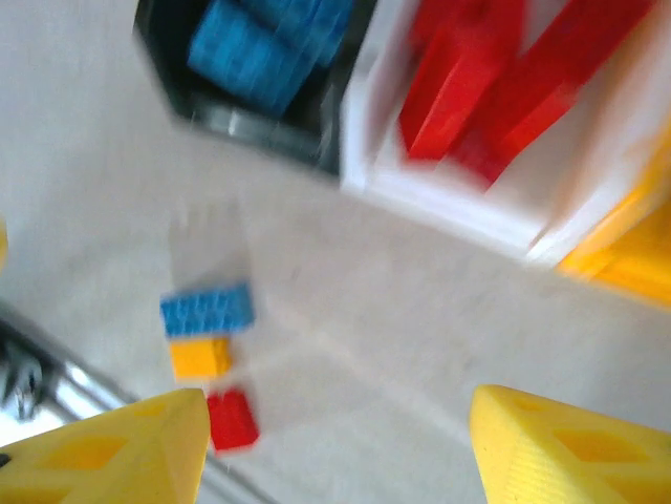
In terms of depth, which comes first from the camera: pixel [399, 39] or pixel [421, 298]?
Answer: pixel [399, 39]
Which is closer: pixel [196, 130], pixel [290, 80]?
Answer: pixel [290, 80]
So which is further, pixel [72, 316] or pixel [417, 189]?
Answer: pixel [72, 316]
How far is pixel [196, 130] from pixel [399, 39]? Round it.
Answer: 17cm
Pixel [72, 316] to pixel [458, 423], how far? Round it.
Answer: 32cm
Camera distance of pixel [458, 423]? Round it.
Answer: 26cm
